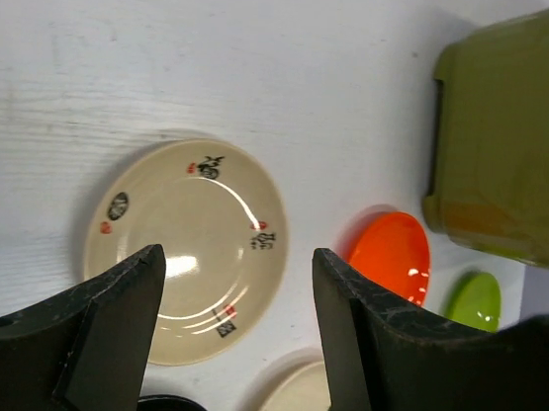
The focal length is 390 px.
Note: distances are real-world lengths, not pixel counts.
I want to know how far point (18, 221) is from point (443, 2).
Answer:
46.2cm or so.
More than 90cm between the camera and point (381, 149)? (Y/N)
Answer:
N
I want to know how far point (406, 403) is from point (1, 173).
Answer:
They're about 21.3cm apart.
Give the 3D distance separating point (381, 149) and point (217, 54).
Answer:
My estimate is 20.0cm.
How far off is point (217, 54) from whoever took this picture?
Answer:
Looks like 26.4cm.
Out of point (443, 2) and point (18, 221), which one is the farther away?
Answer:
Point (443, 2) is farther.
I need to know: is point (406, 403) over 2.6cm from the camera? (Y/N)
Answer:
Y
